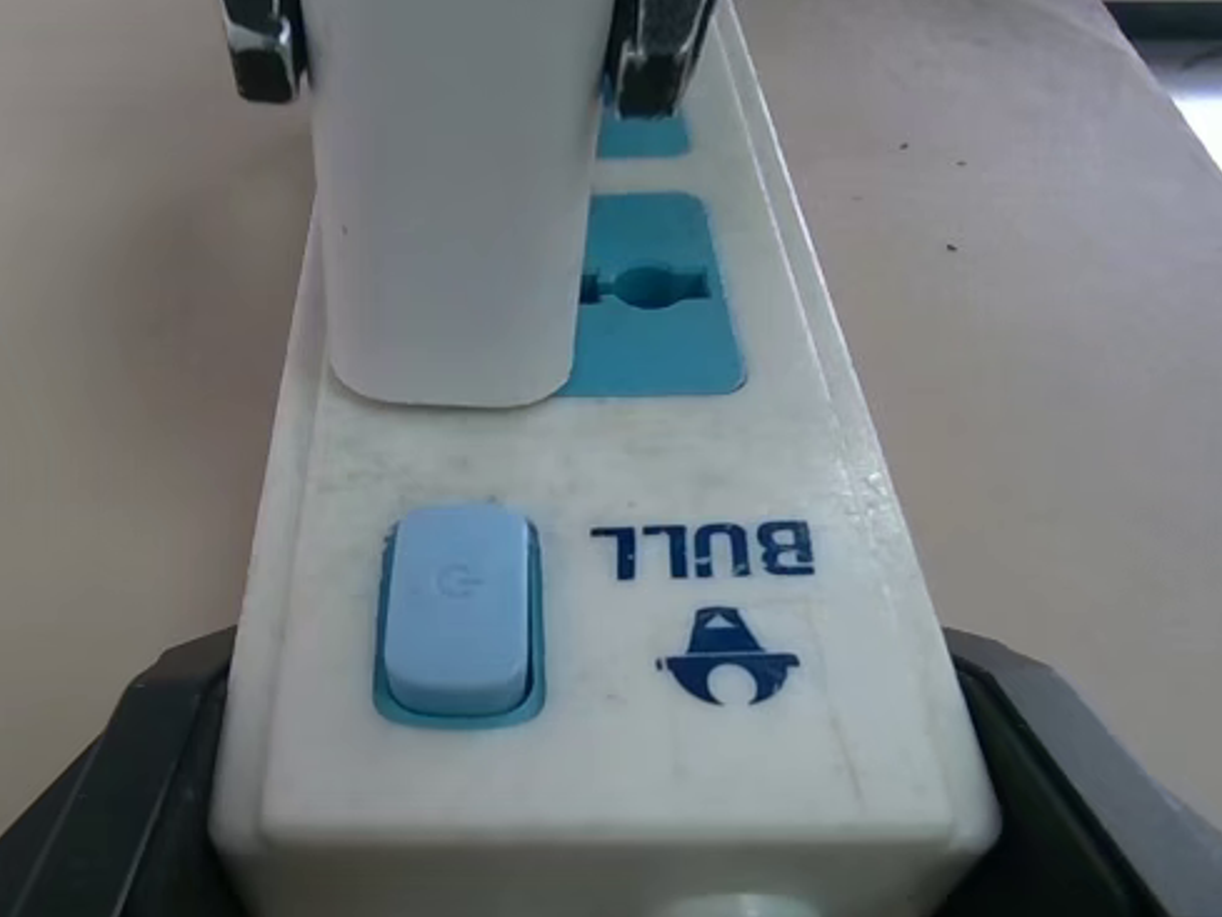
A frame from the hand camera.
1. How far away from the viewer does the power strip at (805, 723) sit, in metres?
0.074 metres.
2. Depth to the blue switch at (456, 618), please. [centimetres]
7.6 centimetres.
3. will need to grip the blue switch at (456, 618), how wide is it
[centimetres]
1.3 centimetres.
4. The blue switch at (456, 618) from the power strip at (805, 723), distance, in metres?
0.028 metres.
